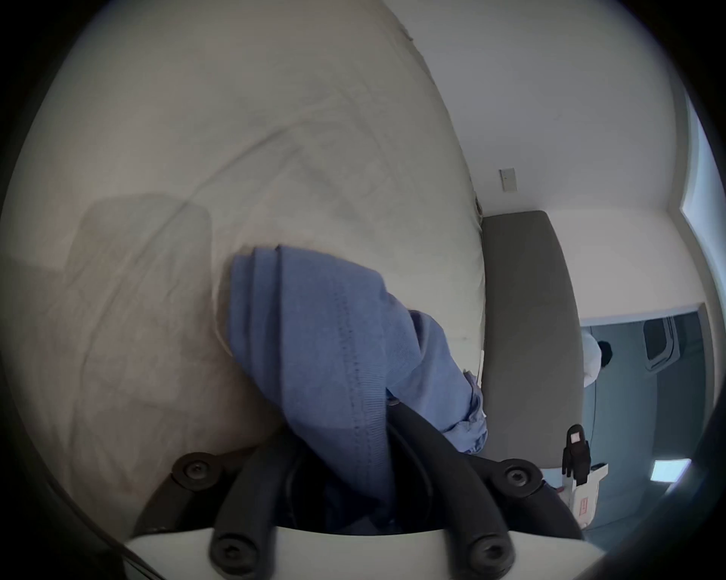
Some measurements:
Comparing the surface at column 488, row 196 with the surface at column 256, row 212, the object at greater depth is the surface at column 488, row 196.
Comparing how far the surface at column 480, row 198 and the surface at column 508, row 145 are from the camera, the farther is the surface at column 480, row 198.
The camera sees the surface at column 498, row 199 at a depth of 118.4 cm.
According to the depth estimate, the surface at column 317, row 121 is 12.9 cm from the camera.
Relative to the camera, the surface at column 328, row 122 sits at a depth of 13.8 cm.
